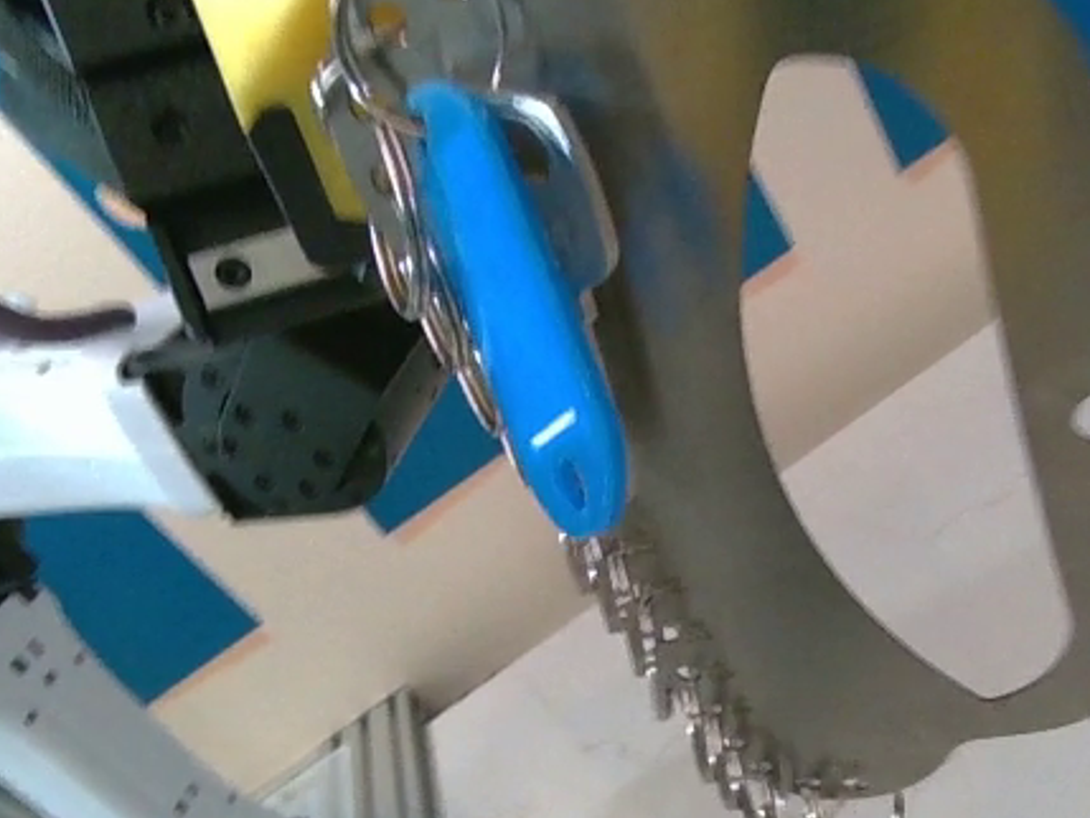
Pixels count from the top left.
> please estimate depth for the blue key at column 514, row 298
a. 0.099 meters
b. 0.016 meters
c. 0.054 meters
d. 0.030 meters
a
